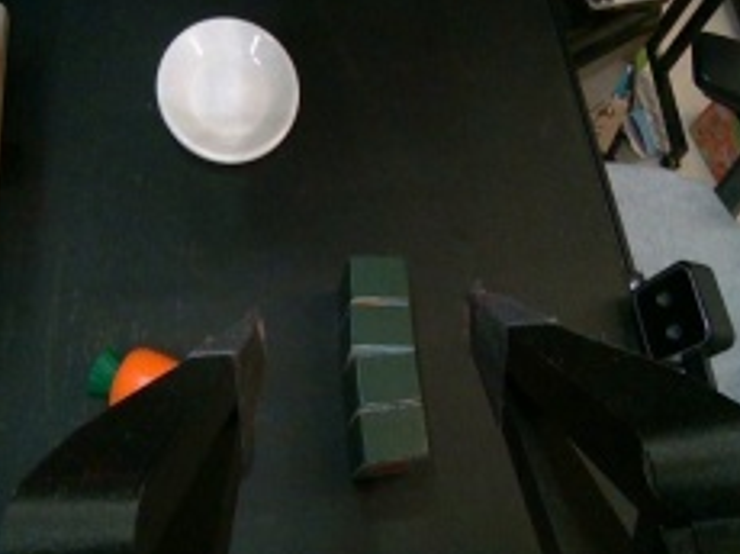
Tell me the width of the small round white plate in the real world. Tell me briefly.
9.5 cm wide.
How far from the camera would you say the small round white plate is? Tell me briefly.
Depth: 36.1 cm.
